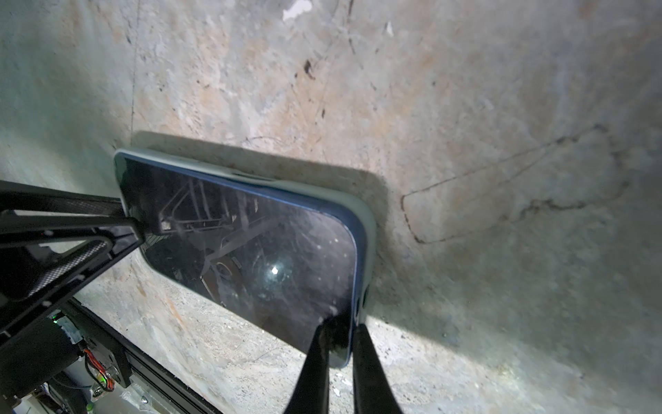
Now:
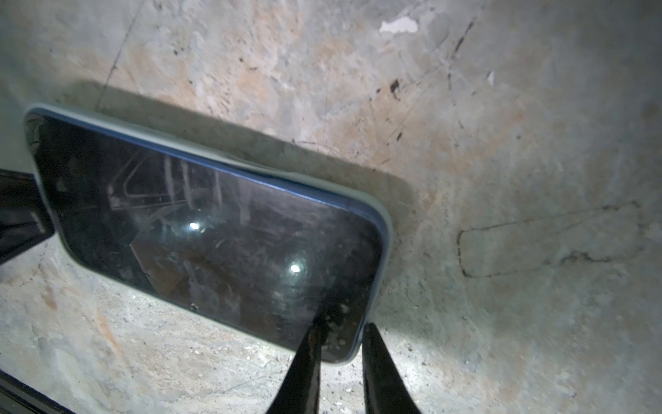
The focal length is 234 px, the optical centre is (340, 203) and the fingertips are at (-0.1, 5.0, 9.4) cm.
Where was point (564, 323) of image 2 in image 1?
[545, 288]
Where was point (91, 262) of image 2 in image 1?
[157, 266]
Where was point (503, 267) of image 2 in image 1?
[456, 229]
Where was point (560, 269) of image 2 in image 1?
[522, 223]
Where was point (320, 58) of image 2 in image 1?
[247, 61]
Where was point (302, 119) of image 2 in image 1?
[248, 119]
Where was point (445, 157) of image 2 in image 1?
[367, 123]
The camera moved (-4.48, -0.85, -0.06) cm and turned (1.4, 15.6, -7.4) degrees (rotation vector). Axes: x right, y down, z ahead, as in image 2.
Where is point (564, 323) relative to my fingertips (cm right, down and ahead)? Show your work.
Match in image 1: (545, 288)
Lens distortion: small
With the camera's turn undone = (545, 288) rotated by (-1.4, -15.6, 7.4) degrees = (443, 298)
Disparity in x = 443 − 564 = -121 px
Pixels from centre = 443 − 340 = 103 px
Depth = (focal length × move right − pixels from centre × move ahead) ÷ disparity = (234 × (-4.48) − 103 × (-0.06)) ÷ (-121) = (-1048.32 − (-6.18)) ÷ (-121) = -1042.14 ÷ (-121) = 8.6 cm
Right of the camera ≈ 8.3 cm
Down from the camera ≈ 4.1 cm
From the fingertips = (right, down, depth) − fingertips = (8.3, 4.1, 8.6) − (-0.1, 5.0, 9.4) = (8.4, -0.9, -0.8) cm
Is that point where the fingertips would close? no
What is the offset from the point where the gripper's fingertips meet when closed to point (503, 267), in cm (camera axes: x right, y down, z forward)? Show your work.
Match in image 1: (456, 229)
Lens distortion: small
With the camera's turn undone = (456, 229) rotated by (-1.4, -15.6, 7.4) degrees = (381, 242)
Disparity in x = 381 − 503 = -122 px
Pixels from centre = 381 − 340 = 41 px
Depth = (focal length × move right − pixels from centre × move ahead) ÷ disparity = (234 × (-4.48) − 41 × (-0.06)) ÷ (-122) = (-1048.32 − (-2.46)) ÷ (-122) = -1045.86 ÷ (-122) = 8.6 cm
Right of the camera ≈ 6.0 cm
Down from the camera ≈ 2.2 cm
From the fingertips = (right, down, depth) − fingertips = (6.0, 2.2, 8.6) − (-0.1, 5.0, 9.4) = (6.1, -2.8, -0.8) cm
Is that point where the fingertips would close? no
